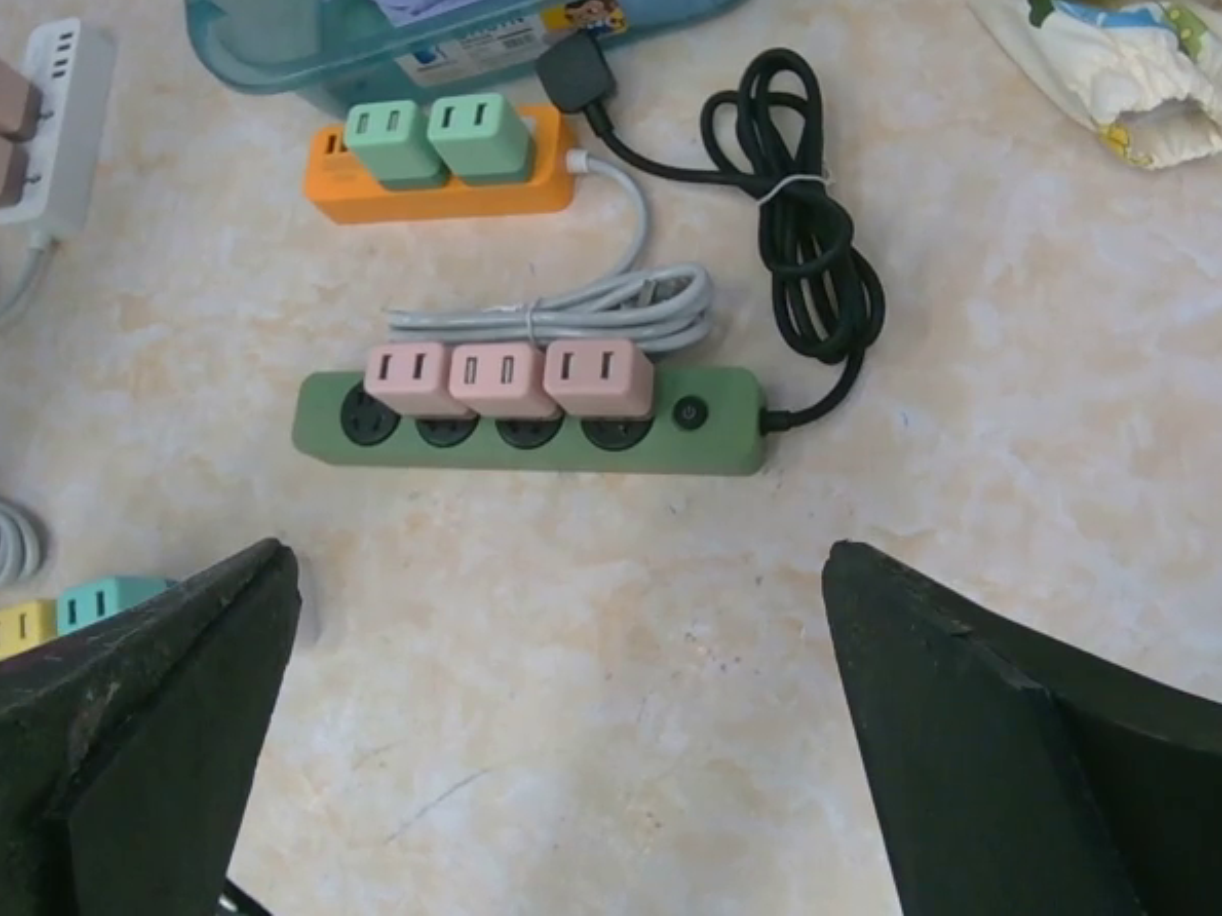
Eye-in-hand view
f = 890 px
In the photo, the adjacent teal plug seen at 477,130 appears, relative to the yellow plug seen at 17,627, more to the right.
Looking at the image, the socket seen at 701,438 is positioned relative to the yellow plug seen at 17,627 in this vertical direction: up.
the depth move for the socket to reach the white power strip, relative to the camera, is farther
